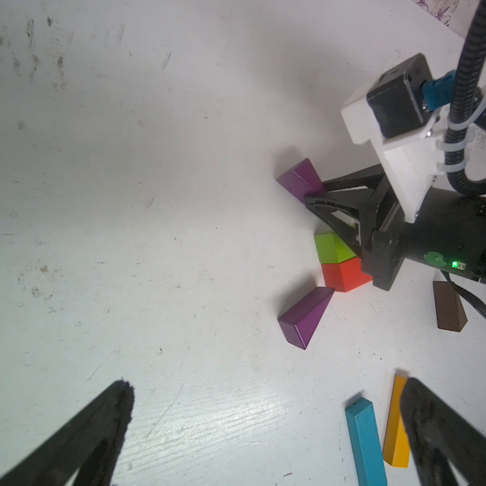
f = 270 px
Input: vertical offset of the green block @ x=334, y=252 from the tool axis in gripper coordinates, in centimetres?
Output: The TCP, moving up or down in the gripper's own frame to center on the green block @ x=334, y=252, needs to go 4.8 cm down.
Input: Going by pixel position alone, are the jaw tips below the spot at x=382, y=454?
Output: Nope.
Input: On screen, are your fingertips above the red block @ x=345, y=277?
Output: Nope.
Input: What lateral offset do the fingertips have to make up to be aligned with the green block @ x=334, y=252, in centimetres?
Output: Taken left-right from the claw, the green block @ x=334, y=252 is located 6.9 cm right.
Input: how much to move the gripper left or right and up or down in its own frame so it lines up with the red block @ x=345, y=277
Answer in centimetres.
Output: To line the gripper up with the red block @ x=345, y=277 in its own frame, it should move 8.0 cm right and 7.0 cm down.
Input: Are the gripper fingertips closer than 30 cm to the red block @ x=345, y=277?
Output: yep
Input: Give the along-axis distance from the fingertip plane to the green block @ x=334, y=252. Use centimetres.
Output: The axial distance from the jaws to the green block @ x=334, y=252 is 18.0 cm.
